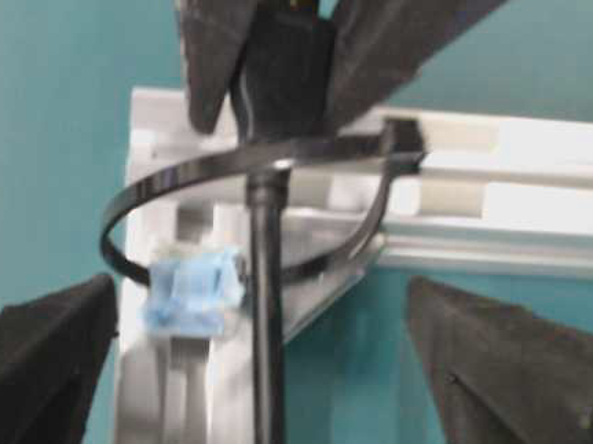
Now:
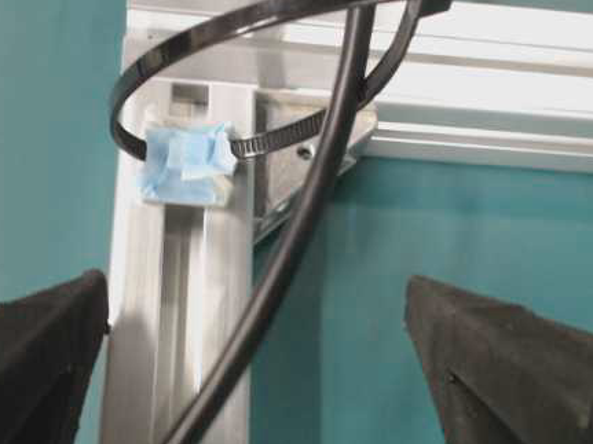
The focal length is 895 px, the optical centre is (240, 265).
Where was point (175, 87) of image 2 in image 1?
[180, 212]
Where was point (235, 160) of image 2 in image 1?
[243, 290]
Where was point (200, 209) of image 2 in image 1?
[206, 341]
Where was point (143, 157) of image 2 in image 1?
[147, 286]
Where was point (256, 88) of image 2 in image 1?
hidden
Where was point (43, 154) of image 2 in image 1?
[45, 273]
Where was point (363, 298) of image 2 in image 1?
[376, 417]
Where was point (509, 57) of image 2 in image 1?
[520, 168]
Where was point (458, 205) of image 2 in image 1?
hidden
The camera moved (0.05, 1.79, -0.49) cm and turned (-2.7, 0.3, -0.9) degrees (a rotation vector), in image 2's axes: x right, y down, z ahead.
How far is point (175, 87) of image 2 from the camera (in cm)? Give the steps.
Match in image 1: (180, 212)
Lens distortion: small
With the camera's turn undone = (180, 212) rotated by (2.7, -0.3, 0.9) degrees = (176, 169)
Disparity in y = 169 - 87 = 82 px
Pixels from centre = 169 - 265 = -96 px
Depth = (focal length · move down - pixels from centre · move ahead) / disparity = (895 · 1.79 - (-96) · (-0.49)) / 82 = (1602.05 - 47.04) / 82 = 1555.01 / 82 = 19.0 cm
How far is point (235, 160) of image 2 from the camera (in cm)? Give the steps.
Match in image 1: (243, 290)
Lens distortion: small
With the camera's turn undone = (243, 290) rotated by (2.7, -0.3, 0.9) degrees = (238, 248)
Disparity in y = 248 - 160 = 88 px
Pixels from centre = 248 - 265 = -17 px
Depth = (focal length · move down - pixels from centre · move ahead) / disparity = (895 · 1.79 - (-17) · (-0.49)) / 88 = (1602.05 - 8.33) / 88 = 1593.72 / 88 = 18.1 cm
